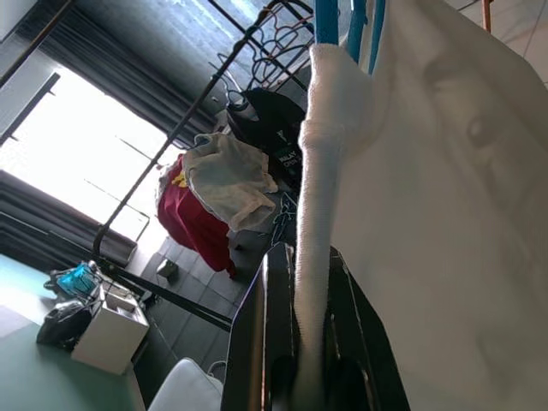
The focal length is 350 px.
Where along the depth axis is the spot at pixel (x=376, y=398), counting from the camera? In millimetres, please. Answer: 63 mm.
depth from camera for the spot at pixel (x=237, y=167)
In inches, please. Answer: 42.5 in.
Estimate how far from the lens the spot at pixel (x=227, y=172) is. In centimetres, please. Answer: 103.1 cm.
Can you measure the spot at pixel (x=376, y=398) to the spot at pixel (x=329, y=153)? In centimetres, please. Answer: 5.0 cm.
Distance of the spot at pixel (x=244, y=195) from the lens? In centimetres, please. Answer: 96.3 cm.
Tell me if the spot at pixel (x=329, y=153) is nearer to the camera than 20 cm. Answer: Yes.
